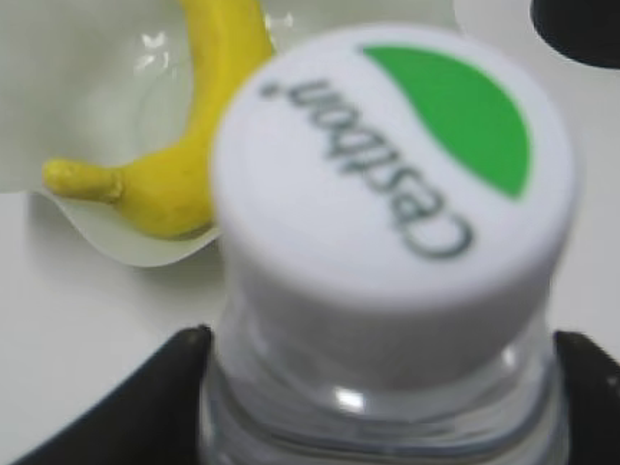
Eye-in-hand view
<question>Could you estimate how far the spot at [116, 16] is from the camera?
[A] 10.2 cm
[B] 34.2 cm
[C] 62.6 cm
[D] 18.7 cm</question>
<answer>B</answer>
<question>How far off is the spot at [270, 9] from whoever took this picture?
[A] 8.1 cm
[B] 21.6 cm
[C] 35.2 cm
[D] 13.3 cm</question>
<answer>C</answer>
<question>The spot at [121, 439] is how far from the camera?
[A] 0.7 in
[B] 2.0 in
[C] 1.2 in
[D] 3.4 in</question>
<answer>D</answer>
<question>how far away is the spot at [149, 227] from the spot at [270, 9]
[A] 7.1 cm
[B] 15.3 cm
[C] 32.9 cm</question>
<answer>B</answer>
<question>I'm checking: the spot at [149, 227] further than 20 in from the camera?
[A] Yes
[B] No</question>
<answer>B</answer>
